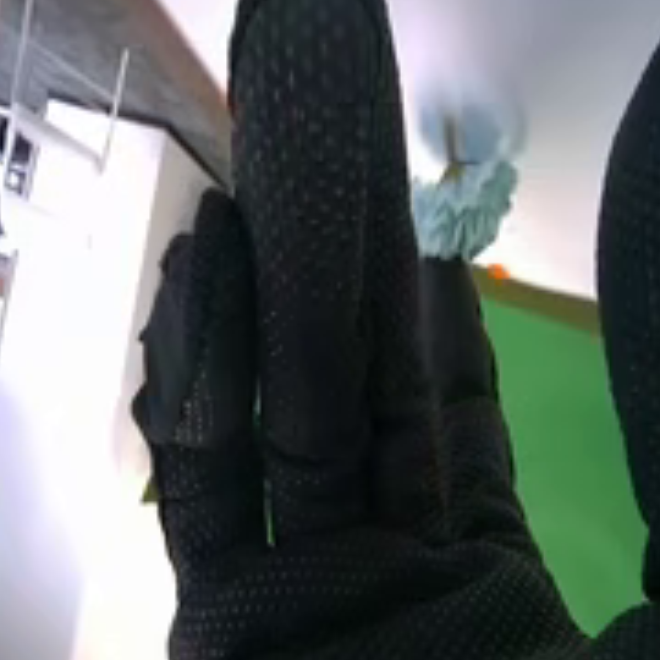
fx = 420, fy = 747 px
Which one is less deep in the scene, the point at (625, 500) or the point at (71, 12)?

The point at (625, 500).

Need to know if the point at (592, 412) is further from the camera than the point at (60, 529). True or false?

False.

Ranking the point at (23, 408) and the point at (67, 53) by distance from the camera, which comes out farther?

The point at (23, 408).

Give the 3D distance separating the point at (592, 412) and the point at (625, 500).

0.14 meters.

